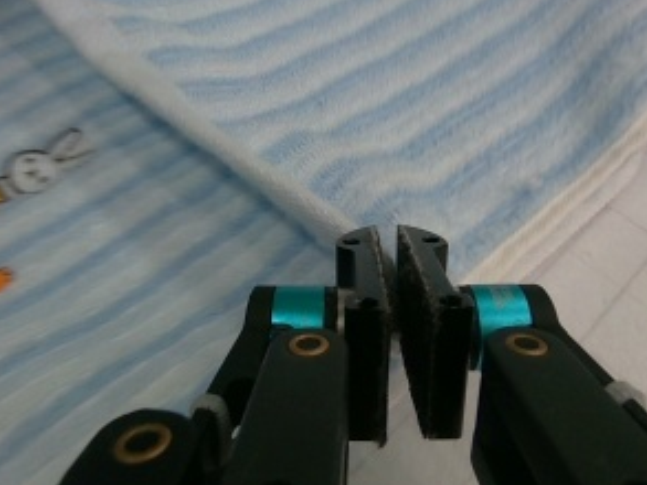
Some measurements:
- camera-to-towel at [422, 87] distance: 7 inches
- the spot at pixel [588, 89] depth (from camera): 7 inches
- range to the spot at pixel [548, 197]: 6 inches
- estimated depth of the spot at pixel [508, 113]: 7 inches
